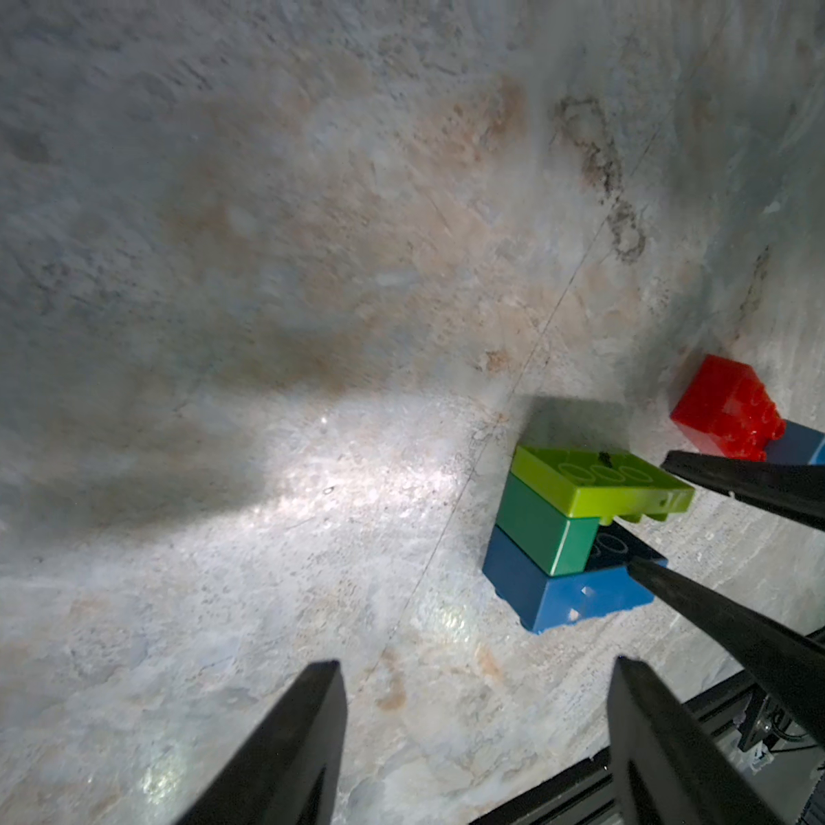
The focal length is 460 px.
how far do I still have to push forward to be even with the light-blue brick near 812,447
Roughly 11.0 cm.

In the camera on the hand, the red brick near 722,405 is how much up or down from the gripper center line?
0.8 cm up.

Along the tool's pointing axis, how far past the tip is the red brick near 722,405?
Roughly 10.8 cm.

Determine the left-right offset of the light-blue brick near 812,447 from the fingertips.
14.6 cm right.

